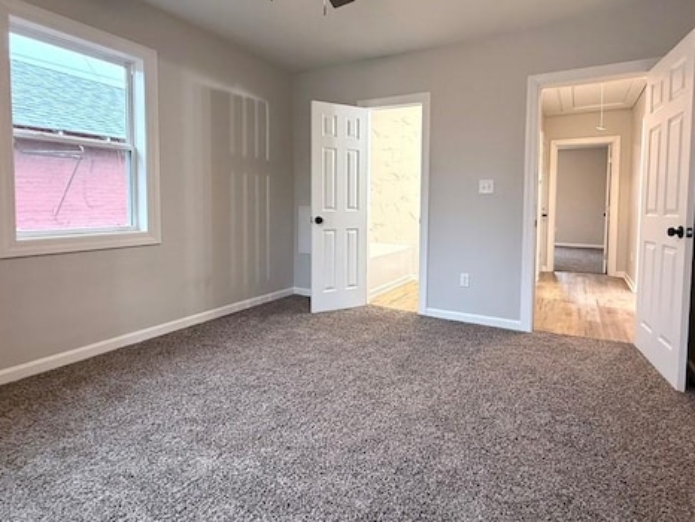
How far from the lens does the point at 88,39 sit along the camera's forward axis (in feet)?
8.53

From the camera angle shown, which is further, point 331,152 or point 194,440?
point 331,152

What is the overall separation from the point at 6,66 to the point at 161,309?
1.83 metres

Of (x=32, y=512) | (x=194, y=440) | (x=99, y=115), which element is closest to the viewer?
(x=32, y=512)

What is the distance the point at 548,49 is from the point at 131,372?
12.1 feet

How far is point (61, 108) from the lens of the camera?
8.61 ft

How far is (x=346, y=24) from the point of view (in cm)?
306

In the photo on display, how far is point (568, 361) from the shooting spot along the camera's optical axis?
2685mm

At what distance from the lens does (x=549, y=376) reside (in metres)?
2.48

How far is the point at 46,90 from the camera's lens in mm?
2545

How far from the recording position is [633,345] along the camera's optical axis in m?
2.92

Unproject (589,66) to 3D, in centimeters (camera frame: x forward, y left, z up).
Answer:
(281, -180, 145)

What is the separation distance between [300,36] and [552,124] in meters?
4.49

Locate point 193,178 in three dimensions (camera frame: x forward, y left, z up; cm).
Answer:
(337, 126, 69)

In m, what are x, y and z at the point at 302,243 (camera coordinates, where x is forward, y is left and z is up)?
(4.52, 0.49, 0.21)

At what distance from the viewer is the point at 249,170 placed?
3.87 metres

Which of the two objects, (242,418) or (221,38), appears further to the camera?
(221,38)

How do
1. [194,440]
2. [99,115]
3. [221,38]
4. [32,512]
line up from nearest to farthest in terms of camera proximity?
1. [32,512]
2. [194,440]
3. [99,115]
4. [221,38]

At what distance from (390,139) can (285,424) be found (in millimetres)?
4570

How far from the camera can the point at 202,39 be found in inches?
129

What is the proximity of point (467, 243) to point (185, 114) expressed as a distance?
2.57 m

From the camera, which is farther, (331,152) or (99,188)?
(331,152)

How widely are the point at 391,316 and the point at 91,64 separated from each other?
9.77 ft
